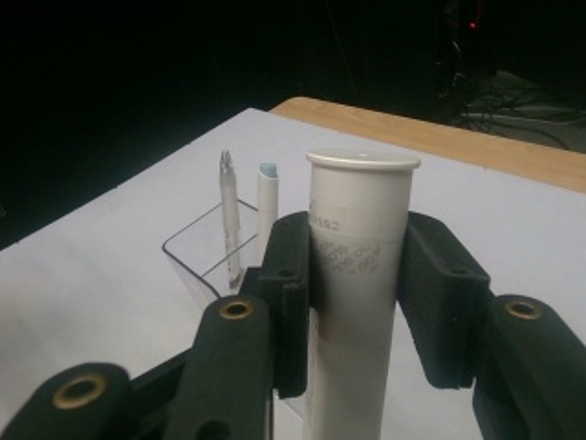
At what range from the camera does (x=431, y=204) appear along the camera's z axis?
0.39m

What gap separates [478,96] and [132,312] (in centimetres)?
199.9

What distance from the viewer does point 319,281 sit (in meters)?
0.09

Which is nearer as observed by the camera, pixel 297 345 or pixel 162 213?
pixel 297 345

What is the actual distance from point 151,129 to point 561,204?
0.76m

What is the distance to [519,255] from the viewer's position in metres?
0.32

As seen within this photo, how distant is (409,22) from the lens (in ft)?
5.14

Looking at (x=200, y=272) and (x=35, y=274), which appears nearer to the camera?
(x=200, y=272)

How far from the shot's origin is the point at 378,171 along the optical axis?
0.249ft

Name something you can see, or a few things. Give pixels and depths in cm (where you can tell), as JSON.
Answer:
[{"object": "white tube", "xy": [356, 294], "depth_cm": 8.6}, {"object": "clear plastic organizer", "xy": [198, 252]}]

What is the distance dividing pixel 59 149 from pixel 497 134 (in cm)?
159.9

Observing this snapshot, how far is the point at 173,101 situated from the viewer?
896 mm

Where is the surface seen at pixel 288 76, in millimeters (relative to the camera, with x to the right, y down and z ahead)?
(-13, -461, 1276)

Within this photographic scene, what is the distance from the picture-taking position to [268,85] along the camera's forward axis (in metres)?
1.19

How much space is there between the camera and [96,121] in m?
0.76

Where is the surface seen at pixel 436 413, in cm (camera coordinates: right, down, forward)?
(8.9, 11.9, 24.0)

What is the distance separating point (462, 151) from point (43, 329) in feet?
1.58

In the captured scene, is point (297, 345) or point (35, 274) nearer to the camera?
point (297, 345)
